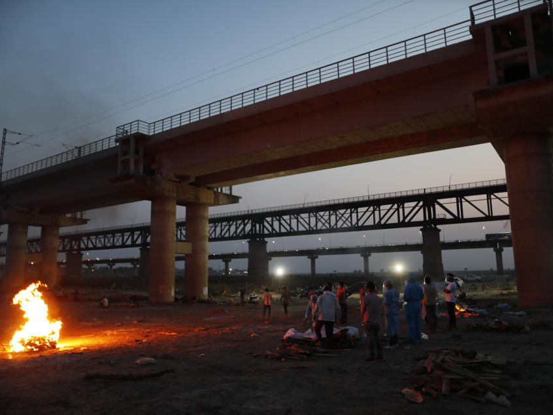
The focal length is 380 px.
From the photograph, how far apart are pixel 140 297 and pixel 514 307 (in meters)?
29.6

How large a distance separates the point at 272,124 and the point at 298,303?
15.8m

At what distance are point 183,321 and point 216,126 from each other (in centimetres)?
1230

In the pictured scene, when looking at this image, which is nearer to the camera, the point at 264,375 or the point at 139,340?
the point at 264,375

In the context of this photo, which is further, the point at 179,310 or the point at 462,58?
the point at 179,310

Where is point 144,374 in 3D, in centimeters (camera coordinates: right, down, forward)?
(-269, 339, 776)

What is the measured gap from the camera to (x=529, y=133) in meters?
18.0

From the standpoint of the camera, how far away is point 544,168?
57.7 ft

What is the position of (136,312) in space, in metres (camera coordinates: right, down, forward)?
(-8.86, 6.62, 24.16)

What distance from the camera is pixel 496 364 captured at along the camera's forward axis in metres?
6.94

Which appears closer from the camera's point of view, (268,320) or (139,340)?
(139,340)

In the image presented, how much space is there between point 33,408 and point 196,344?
6.29 m

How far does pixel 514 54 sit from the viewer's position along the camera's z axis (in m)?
16.1

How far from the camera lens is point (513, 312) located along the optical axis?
622 inches

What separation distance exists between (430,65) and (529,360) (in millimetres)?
14131

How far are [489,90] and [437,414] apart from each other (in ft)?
50.3

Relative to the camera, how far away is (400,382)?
22.0ft

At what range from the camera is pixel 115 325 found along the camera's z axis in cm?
1789

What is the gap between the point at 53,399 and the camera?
256 inches

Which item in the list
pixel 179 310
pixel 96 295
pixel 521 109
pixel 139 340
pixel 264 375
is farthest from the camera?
pixel 96 295

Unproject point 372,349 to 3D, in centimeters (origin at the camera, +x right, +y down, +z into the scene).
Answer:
(212, 315, 847)

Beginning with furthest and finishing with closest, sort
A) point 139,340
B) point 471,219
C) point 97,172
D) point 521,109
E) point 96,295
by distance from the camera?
point 471,219, point 96,295, point 97,172, point 521,109, point 139,340

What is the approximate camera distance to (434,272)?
4840 centimetres
